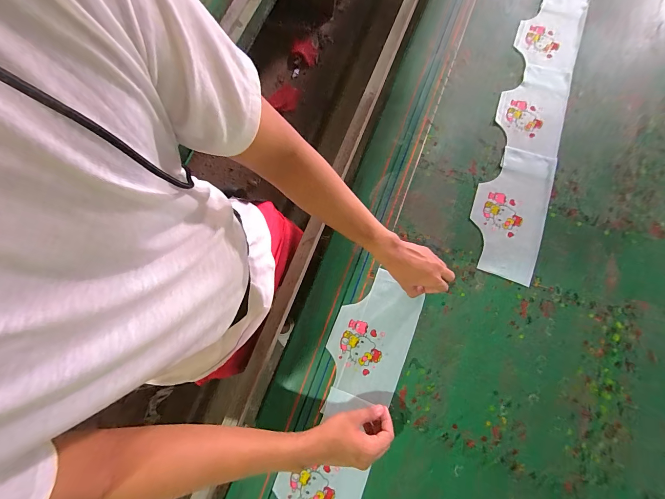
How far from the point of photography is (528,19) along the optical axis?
0.81 meters

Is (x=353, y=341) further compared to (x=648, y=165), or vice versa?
(x=648, y=165)

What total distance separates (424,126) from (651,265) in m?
0.57

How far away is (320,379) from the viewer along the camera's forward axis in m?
0.59

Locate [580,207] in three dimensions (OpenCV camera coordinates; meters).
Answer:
(0.551, -0.094, 0.662)

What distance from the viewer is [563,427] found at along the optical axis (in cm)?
56.7

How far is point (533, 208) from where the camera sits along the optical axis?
2.194 ft

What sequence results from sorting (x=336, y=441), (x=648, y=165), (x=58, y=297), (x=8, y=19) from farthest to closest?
(x=648, y=165) > (x=336, y=441) > (x=58, y=297) > (x=8, y=19)

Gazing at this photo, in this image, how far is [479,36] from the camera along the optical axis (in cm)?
77.9

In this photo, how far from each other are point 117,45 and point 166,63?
41mm

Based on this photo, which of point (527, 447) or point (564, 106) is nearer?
point (527, 447)

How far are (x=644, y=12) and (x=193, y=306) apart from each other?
4.454 ft

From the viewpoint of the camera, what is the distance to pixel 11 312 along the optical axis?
0.19 m

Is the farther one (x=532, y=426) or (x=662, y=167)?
(x=662, y=167)

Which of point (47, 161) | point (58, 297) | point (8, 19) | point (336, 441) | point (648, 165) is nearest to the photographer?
point (8, 19)

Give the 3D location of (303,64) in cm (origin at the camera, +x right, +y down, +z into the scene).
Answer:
(-19.2, -122.7, 197.1)

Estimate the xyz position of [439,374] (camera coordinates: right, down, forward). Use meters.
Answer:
(0.212, 0.248, 0.593)

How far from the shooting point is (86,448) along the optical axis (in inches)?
13.14

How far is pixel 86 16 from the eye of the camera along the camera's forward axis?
16.5 centimetres

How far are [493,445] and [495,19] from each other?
1.03 metres

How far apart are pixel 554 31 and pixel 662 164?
0.44 meters

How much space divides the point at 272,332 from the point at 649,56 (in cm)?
121.1

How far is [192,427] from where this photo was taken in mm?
420
